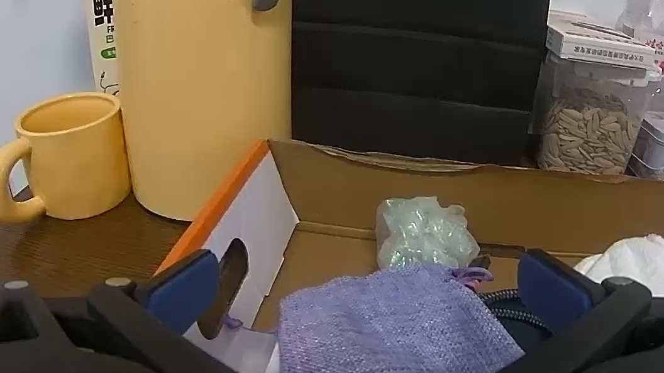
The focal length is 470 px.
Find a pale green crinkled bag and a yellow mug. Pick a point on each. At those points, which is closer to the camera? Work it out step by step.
Pale green crinkled bag: at (423, 233), depth ≈ 26.2 cm
Yellow mug: at (65, 158), depth ≈ 29.9 cm
Compare the depths: 26.2 < 29.9
Closer: pale green crinkled bag
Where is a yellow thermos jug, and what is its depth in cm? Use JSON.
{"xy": [203, 32], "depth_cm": 28.6}
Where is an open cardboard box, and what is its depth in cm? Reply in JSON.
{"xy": [498, 202], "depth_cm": 31.2}
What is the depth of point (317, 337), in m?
0.18
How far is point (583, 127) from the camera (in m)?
0.42
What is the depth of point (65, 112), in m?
0.35
